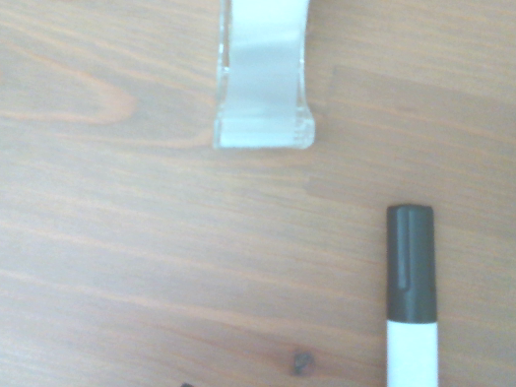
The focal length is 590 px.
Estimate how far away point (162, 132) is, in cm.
20.0
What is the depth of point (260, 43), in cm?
16.0
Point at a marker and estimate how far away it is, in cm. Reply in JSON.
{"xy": [413, 330], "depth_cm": 17.8}
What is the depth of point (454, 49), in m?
0.206
